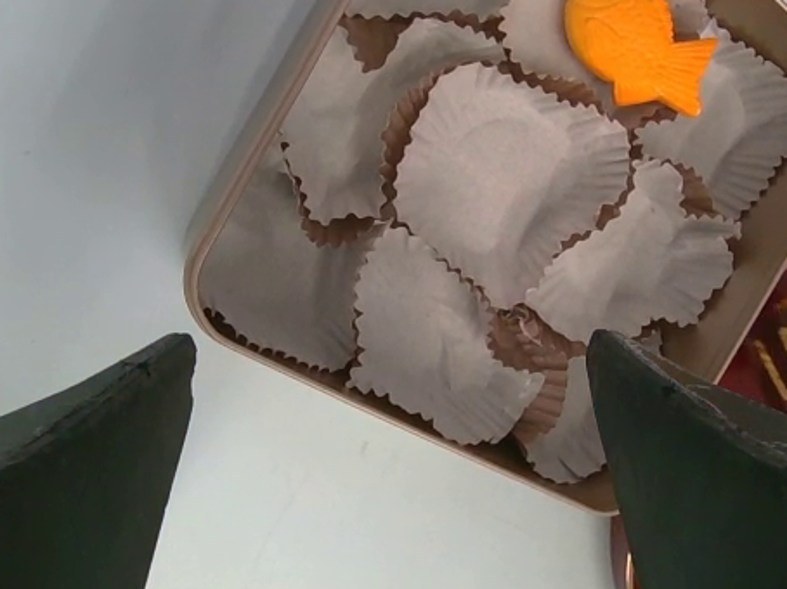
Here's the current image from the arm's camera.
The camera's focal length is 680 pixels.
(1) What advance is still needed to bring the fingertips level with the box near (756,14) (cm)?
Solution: About 13.6 cm
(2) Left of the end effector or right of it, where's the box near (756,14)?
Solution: Right
